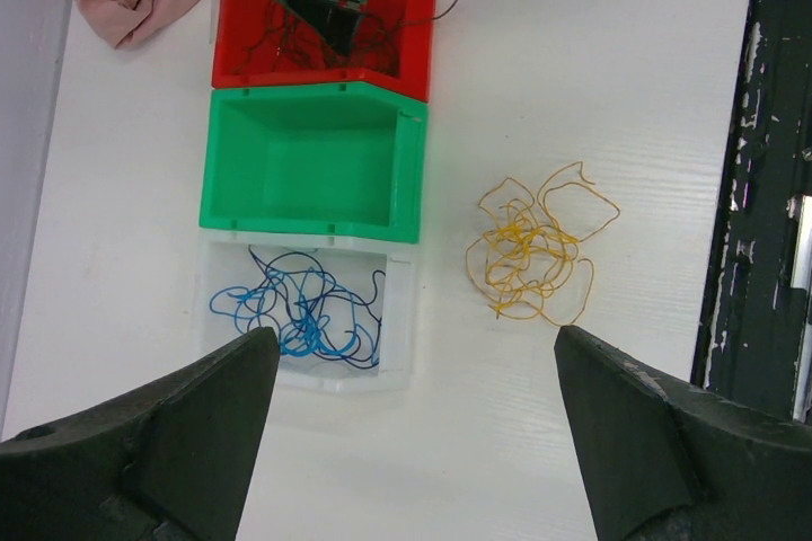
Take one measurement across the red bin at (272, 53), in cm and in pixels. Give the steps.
Physical span ≈ 18.2 cm
Edge pixels: (217, 37), (430, 51)
Span in the image = √((430 - 217)² + (51 - 37)²) = 213 px
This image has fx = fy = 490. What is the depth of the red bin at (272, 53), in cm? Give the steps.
Distance = focal length × physical span / span in the image = 490 × 18.2 / 213 = 41.9 cm
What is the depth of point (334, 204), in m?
0.462
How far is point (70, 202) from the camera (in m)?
0.552
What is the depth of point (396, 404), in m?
0.441
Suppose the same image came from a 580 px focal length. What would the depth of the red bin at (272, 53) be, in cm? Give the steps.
Distance = focal length × physical span / span in the image = 580 × 18.2 / 213 = 49.6 cm
